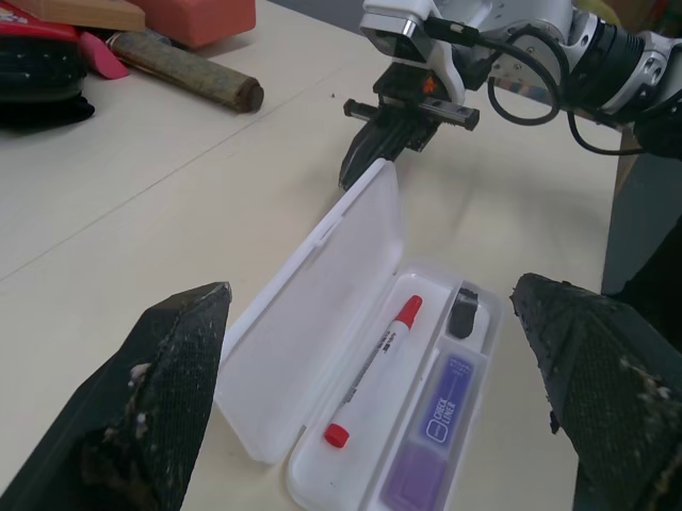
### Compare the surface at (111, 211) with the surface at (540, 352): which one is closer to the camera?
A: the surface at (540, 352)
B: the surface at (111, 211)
A: the surface at (540, 352)

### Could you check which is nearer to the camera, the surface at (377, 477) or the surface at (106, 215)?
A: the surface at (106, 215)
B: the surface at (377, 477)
B: the surface at (377, 477)

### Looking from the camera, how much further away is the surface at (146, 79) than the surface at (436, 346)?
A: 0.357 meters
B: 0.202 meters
B: 0.202 meters

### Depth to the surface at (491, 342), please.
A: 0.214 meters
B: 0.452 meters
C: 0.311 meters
C: 0.311 meters

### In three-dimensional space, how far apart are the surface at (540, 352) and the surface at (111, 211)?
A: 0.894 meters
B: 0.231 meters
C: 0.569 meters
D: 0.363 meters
D: 0.363 meters

